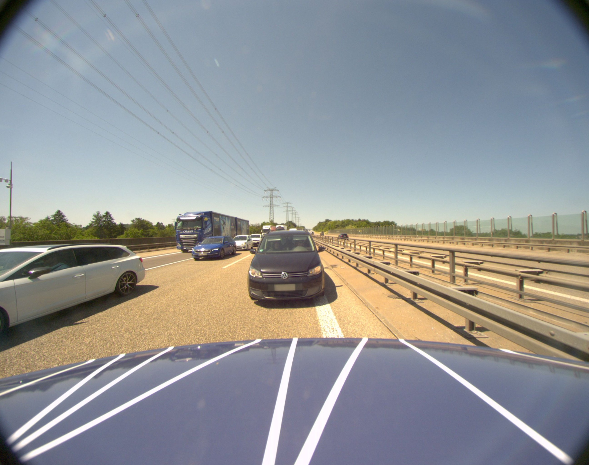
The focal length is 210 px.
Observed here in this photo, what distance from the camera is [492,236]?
83.0 ft

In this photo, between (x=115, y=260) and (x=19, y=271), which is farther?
(x=115, y=260)

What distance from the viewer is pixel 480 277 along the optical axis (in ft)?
17.9

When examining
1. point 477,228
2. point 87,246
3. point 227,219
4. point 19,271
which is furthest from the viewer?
point 477,228

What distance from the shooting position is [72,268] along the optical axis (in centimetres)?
427

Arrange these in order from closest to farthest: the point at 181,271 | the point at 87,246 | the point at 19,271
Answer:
1. the point at 19,271
2. the point at 181,271
3. the point at 87,246

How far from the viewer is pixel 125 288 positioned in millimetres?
5400

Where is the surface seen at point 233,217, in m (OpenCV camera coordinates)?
(-8.23, -2.33, 27.62)

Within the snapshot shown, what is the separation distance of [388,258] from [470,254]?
357 inches

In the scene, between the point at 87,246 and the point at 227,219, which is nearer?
the point at 87,246

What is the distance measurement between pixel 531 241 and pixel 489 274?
2474 cm

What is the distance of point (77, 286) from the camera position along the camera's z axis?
167 inches

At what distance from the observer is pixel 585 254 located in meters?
16.8

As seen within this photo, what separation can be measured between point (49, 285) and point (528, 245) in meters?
31.8

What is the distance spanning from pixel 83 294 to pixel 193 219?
49.1ft

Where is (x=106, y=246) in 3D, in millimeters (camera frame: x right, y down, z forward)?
(-16671, 1064, 18172)

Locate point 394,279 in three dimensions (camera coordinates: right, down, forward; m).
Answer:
(1.94, 0.88, 4.08)

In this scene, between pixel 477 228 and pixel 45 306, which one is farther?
pixel 477 228

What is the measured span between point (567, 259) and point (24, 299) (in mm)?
26430

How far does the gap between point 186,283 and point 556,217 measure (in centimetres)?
3089

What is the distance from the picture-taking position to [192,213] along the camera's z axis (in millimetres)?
18858

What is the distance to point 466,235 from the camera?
29261 mm

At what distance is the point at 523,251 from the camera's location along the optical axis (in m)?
20.2
